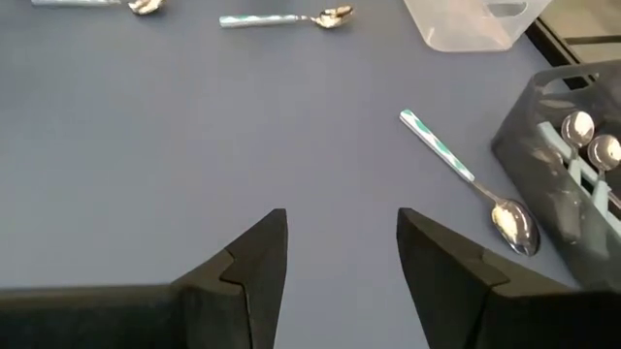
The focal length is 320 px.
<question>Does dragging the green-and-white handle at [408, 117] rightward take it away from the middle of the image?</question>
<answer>yes</answer>
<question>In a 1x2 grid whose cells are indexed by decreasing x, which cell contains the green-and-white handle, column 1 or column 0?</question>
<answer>column 0</answer>
